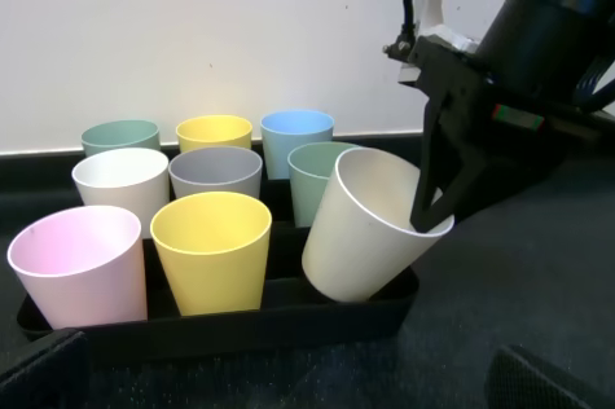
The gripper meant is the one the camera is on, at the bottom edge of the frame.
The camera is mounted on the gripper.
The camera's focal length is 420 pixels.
Taken left-right from the claw, the tray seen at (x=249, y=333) is located 2.1 cm to the left.
Measured from the fingertips, the white cup is 15.7 cm away.
From the lens, the tray is about 26.9 cm away.
